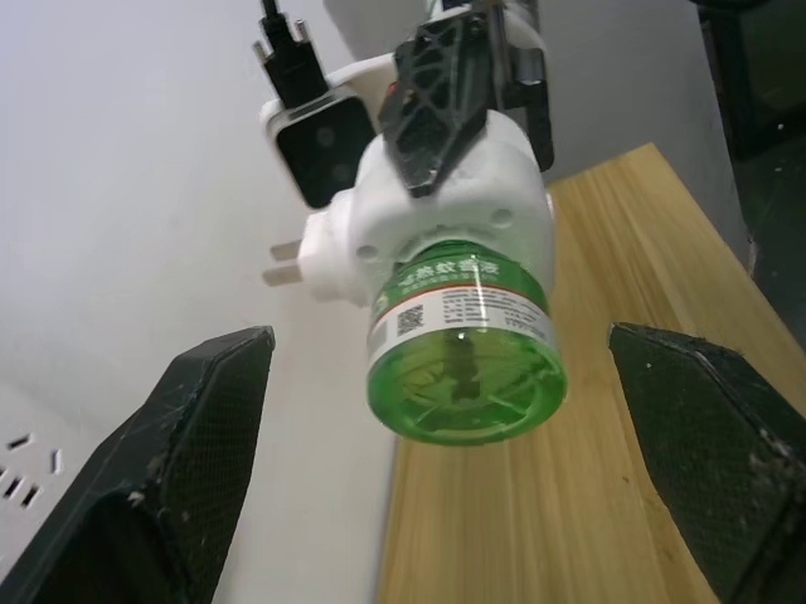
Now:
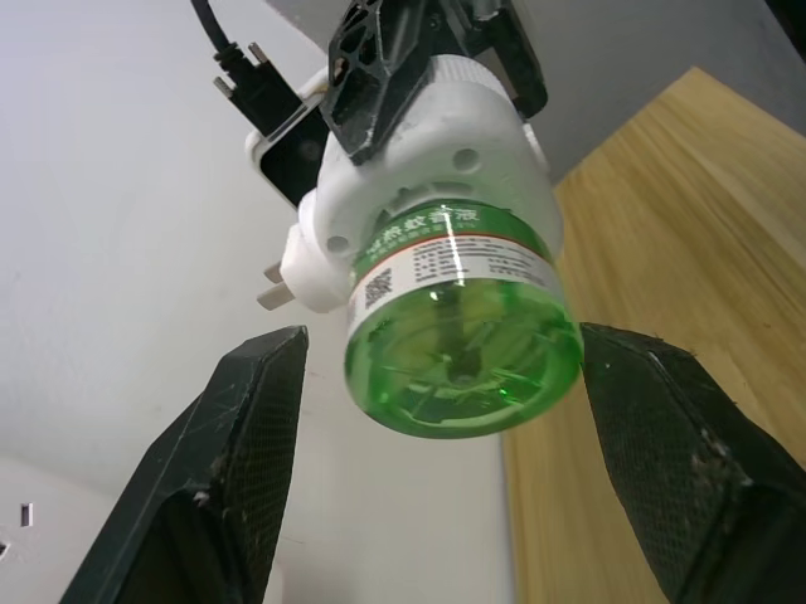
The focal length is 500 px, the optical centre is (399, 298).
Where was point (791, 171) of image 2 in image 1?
[702, 260]
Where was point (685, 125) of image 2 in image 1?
[631, 191]
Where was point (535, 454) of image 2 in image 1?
[428, 447]
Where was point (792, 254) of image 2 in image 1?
[684, 329]
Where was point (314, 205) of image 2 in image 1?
moved
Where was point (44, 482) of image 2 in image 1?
out of view
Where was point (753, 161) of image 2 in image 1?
[676, 242]
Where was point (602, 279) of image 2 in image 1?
hidden
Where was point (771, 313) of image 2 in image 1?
hidden
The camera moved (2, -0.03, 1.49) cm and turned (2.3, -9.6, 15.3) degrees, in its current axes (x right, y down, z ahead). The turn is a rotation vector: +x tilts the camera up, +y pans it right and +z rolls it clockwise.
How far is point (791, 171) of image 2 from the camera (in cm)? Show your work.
Same point in image 1: (702, 260)
Lens distortion: too large to triangulate
Depth by eye ≈ 34.6 cm
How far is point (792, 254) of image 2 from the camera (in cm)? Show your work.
Same point in image 1: (684, 329)
Lens distortion: too large to triangulate
Depth by eye ≈ 30.5 cm
